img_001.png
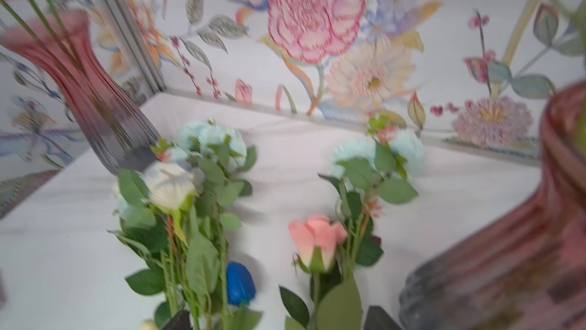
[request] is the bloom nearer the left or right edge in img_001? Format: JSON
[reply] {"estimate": "right"}
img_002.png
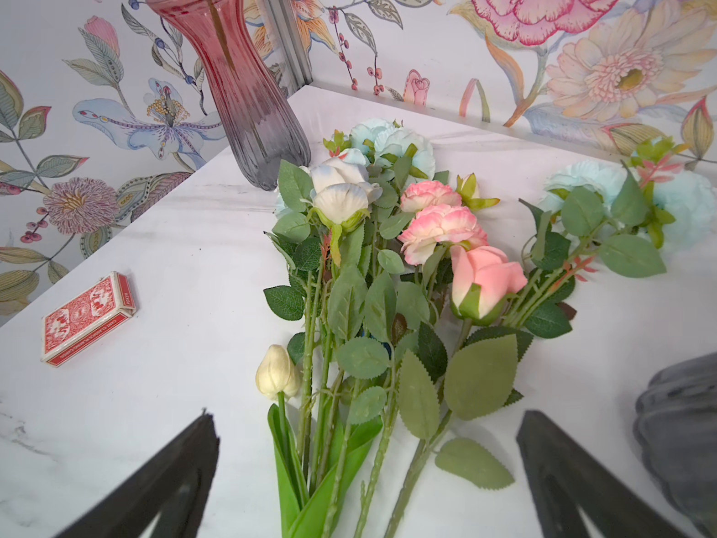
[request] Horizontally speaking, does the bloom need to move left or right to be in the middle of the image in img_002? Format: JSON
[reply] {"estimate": "right"}
